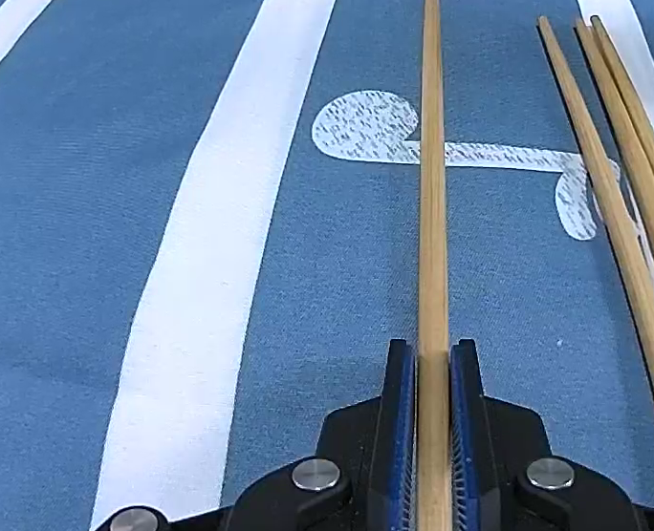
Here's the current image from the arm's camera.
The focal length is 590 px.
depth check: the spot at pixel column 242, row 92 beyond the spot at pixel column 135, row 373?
yes
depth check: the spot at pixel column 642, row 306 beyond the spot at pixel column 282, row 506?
yes
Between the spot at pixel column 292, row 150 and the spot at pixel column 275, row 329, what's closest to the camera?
I'd say the spot at pixel column 275, row 329.
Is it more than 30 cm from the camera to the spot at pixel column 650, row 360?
no
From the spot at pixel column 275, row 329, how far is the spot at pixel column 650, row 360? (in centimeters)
Close to 9.2 cm.
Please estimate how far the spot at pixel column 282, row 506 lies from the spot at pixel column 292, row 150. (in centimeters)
That's roughly 11.9 cm.
